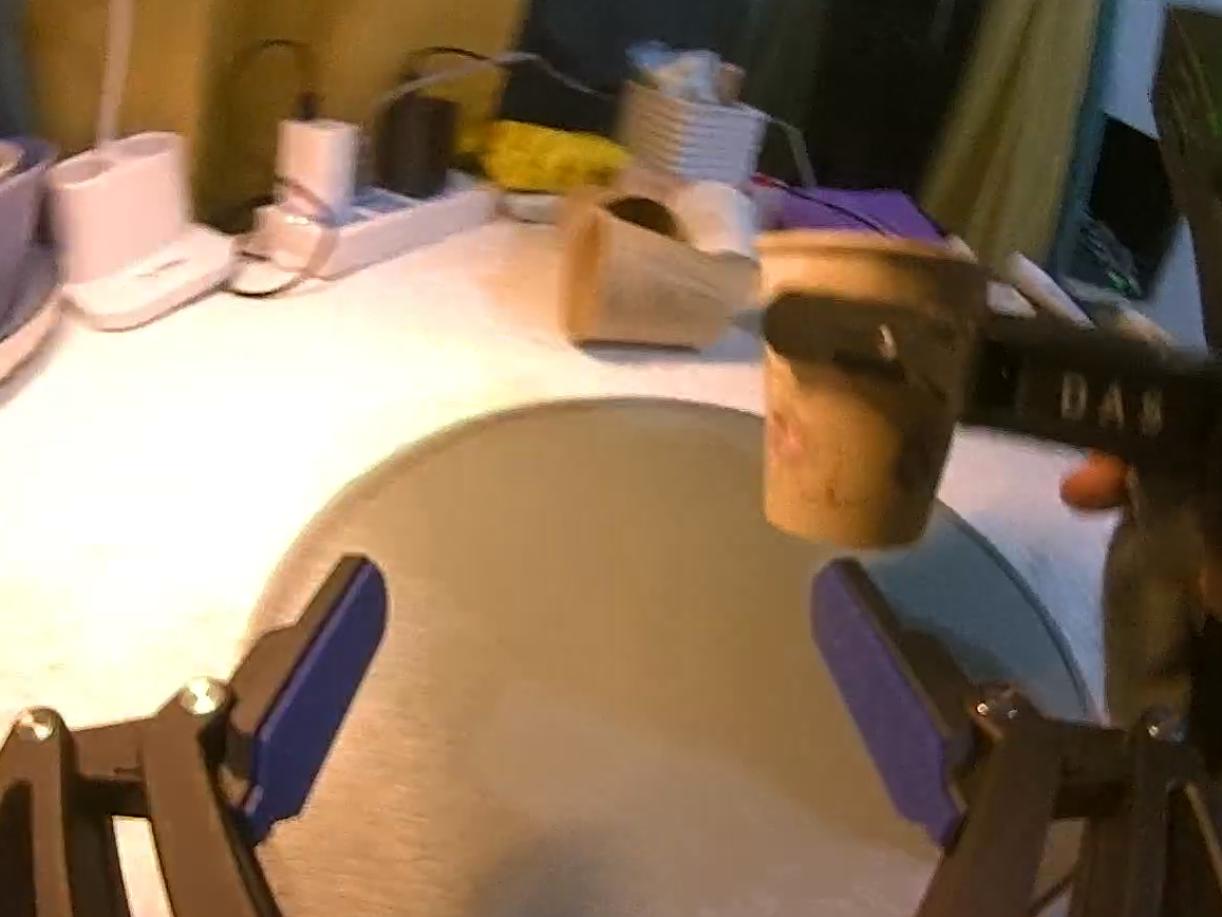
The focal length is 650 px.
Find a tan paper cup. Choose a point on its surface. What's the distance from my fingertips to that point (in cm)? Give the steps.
Where the fingertips would meet: at (593, 570), depth ≈ 13.1 cm
Tan paper cup: at (636, 285), depth ≈ 32.0 cm
Forward = object depth - fingertip depth = 32.0 - 13.1 = 18.9 cm
Right of the fingertips ≈ 2.1 cm
Down from the fingertips ≈ -9.3 cm
Total distance = sqrt(forward^2 + right^2 + down^2) = sqrt(18.9^2 + 2.1^2 + (-9.3)^2) = 21.2 cm
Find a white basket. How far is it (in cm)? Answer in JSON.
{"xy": [712, 142], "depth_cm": 51.3}
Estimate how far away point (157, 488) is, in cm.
19.5
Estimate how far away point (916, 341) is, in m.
0.127
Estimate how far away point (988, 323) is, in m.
0.097
